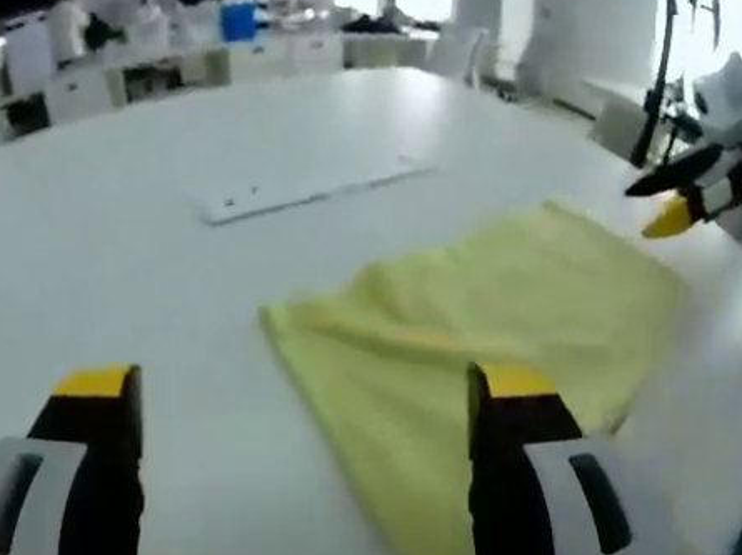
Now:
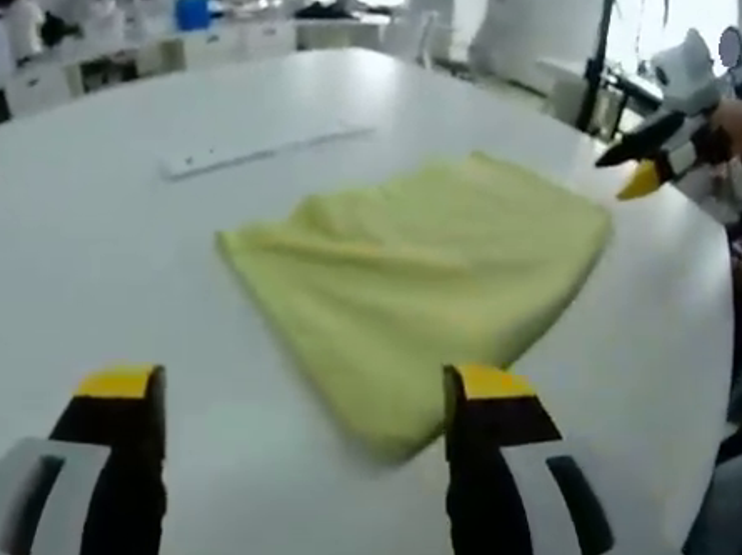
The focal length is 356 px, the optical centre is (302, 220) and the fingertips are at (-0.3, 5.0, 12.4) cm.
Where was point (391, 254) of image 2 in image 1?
[460, 342]
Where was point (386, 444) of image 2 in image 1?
out of view
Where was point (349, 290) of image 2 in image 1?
[412, 391]
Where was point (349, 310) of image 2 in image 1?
[411, 418]
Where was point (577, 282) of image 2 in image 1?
[650, 369]
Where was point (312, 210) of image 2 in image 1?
[374, 281]
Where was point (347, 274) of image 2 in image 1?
[411, 369]
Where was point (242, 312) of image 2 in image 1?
[290, 413]
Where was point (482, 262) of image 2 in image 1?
[556, 348]
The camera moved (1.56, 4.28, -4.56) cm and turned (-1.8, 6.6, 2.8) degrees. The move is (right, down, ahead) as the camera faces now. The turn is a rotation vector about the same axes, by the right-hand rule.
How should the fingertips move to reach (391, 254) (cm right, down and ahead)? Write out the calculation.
In image 1: (460, 342)
Lens distortion: too large to triangulate
Depth ≈ 26.1 cm
Right of the camera ≈ 6.7 cm
Down from the camera ≈ 2.5 cm
From the fingertips = (right, down, depth) - fingertips = (6.7, 2.5, 26.1) - (-0.3, 5.0, 12.4) = (7.0, -2.5, 13.7) cm
Is that point where the fingertips would close? no
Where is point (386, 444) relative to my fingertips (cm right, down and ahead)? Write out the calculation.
In image 1: out of view, so can't triangulate
Depth ≈ 14.9 cm
Right of the camera ≈ 4.2 cm
Down from the camera ≈ 11.2 cm
From the fingertips = (right, down, depth) - fingertips = (4.2, 11.2, 14.9) - (-0.3, 5.0, 12.4) = (4.5, 6.2, 2.5) cm
Is that point where the fingertips would close? no
